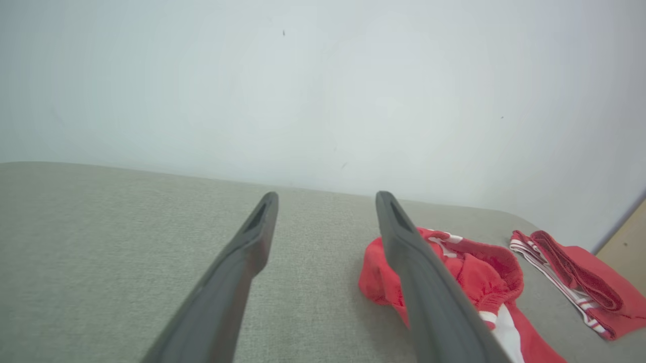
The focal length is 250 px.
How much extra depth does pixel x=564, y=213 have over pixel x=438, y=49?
32.9 centimeters

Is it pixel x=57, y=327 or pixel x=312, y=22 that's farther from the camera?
pixel x=312, y=22

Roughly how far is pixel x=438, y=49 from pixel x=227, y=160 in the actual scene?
51.4 centimeters

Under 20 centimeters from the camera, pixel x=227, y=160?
no

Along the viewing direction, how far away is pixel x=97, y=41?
39.7 centimeters

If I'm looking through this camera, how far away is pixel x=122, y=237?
24.9 centimeters

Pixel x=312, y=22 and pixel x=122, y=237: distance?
45.6 centimeters

